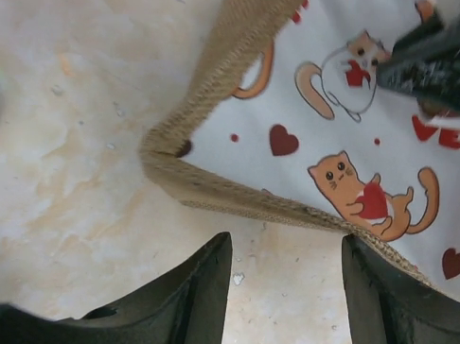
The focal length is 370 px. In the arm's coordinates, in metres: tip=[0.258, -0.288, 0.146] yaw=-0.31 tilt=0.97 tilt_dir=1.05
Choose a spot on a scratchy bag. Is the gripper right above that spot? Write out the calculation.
Scratchy bag: pixel (283, 133)
Going straight down, the gripper lands at: (238, 234)
Error right in the picture ≈ 0.001 m
Error up in the picture ≈ 0.047 m
Picture right, in the arm's axes = (cos(yaw), sin(yaw)) = (cos(-0.31), sin(-0.31)) = (0.952, -0.305)
Picture up, in the arm's axes = (-sin(yaw), cos(yaw)) = (0.305, 0.952)
Move = error right × picture right + error up × picture up = 0.001 × (0.952, -0.305) + 0.047 × (0.305, 0.952) = (0.015, 0.044) m
Target = tip + move = (0.258, -0.288) + (0.015, 0.044) = (0.273, -0.244) m
Length of the move = √(0.015² + 0.044²) = 0.046 m
Lined up (within 0.02 m)? 0.046 ≥ 0.02, so no
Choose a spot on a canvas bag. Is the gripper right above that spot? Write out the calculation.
Canvas bag: pixel (262, 1)
Going straight down, the gripper lands at: (238, 234)
Error right in the picture ≈ -0.009 m, ignoring height (the point only appears right of the landing spot because of the viewpoint)
Error up in the picture ≈ 0.106 m
Picture right, in the arm's axes = (cos(yaw), sin(yaw)) = (cos(-0.31), sin(-0.31)) = (0.952, -0.305)
Picture up, in the arm's axes = (-sin(yaw), cos(yaw)) = (0.305, 0.952)
Move = error right × picture right + error up × picture up = -0.009 × (0.952, -0.305) + 0.106 × (0.305, 0.952) = (0.024, 0.104) m
Target = tip + move = (0.258, -0.288) + (0.024, 0.104) = (0.282, -0.184) m
Length of the move = √(0.024² + 0.104²) = 0.107 m
Lined up (within 0.02 m)? 0.107 ≥ 0.02, so no
